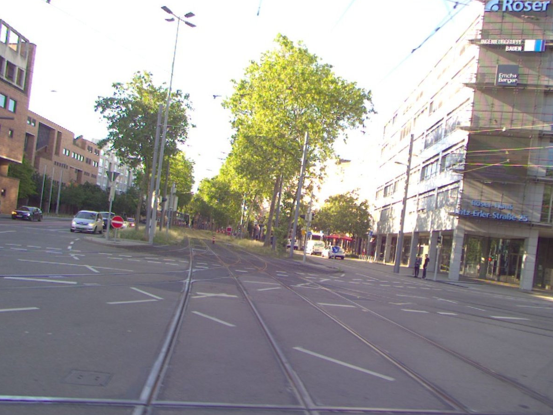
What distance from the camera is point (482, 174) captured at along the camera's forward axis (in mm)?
34095

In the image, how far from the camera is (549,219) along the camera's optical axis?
33.8 meters

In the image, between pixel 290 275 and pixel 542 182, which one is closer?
pixel 290 275

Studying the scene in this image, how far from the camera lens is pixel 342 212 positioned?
213 feet

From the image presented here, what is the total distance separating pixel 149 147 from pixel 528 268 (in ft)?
102

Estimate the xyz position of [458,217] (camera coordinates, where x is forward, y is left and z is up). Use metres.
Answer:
(35.27, -14.22, -0.75)

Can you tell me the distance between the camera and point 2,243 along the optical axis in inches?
683

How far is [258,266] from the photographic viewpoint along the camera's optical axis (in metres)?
22.4

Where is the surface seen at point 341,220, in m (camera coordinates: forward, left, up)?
(63.28, -9.17, -1.88)

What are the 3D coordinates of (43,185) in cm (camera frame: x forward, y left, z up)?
(7919, 3894, 332)

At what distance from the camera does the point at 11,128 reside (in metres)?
54.7

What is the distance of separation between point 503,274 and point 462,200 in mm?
18400

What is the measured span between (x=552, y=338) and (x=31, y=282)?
11779 millimetres

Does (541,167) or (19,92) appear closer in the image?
(541,167)

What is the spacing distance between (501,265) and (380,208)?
25.4 m

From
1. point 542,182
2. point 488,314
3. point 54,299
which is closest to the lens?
point 54,299

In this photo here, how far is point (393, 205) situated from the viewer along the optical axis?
59.6 metres

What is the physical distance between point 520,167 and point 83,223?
3187cm

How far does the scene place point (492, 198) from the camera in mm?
34911

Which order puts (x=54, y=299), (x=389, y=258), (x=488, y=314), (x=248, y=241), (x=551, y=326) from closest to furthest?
(x=54, y=299)
(x=551, y=326)
(x=488, y=314)
(x=248, y=241)
(x=389, y=258)

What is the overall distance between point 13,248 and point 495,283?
33930 millimetres

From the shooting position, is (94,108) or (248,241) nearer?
(94,108)

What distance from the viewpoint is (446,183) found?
3950 cm
